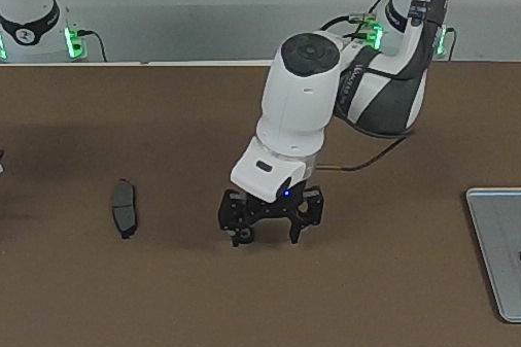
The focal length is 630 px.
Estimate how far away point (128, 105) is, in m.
1.18
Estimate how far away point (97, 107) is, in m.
1.17
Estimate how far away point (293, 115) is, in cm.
74.9
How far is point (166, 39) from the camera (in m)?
2.02
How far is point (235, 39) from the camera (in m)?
2.03
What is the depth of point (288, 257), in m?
0.99
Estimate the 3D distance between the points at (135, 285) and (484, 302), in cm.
52.8
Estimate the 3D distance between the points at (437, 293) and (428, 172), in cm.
23.4
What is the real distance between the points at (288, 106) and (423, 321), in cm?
41.4
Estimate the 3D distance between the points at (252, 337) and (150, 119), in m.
0.46
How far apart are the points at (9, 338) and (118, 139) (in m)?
0.40
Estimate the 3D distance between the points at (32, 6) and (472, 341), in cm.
99.4
